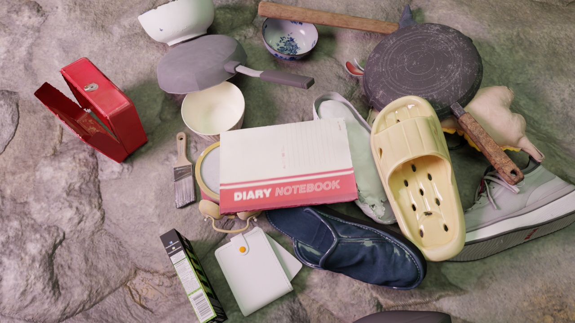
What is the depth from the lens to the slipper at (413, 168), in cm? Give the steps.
Edge pixels: (394, 100), (444, 260)
Actual size parallel to the image plane ≈ 24.7 cm
Apparent size = √((444 − 394)² + (260 − 100)²) = 168 px
Focal length ≈ 410 px
Depth = focal length × actual size ÷ apparent size = 410 × 24.7 ÷ 168 = 60.3 cm
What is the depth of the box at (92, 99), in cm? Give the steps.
Edge pixels: (61, 68), (142, 145)
Actual size parallel to the image plane ≈ 20.2 cm
Apparent size = √((142 − 61)² + (145 − 68)²) = 112 px
Depth = focal length × actual size ÷ apparent size = 410 × 20.2 ÷ 112 = 73.9 cm
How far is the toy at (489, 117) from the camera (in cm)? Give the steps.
Edge pixels: (440, 121), (544, 155)
Actual size parallel to the image plane ≈ 18.7 cm
Apparent size = √((544 − 440)² + (155 − 121)²) = 109 px
Depth = focal length × actual size ÷ apparent size = 410 × 18.7 ÷ 109 = 70.3 cm
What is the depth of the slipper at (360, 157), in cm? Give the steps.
Edge pixels: (326, 92), (391, 224)
Actual size parallel to the image plane ≈ 24.9 cm
Apparent size = √((391 − 326)² + (224 − 92)²) = 147 px
Depth = focal length × actual size ÷ apparent size = 410 × 24.9 ÷ 147 = 69.4 cm
